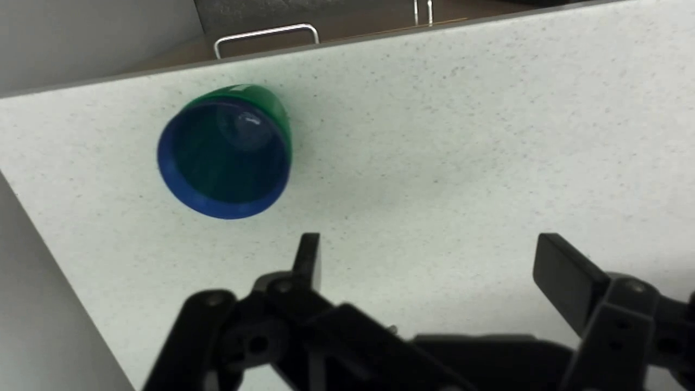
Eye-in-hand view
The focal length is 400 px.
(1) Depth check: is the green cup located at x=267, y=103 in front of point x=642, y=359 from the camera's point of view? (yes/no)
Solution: no
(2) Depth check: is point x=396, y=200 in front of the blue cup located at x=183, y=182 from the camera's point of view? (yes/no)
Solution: no
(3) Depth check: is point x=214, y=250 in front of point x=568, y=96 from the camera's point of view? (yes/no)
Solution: no
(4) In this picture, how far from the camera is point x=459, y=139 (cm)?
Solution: 34.1
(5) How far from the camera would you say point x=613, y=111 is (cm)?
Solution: 33.2
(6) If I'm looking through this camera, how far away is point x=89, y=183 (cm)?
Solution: 35.0
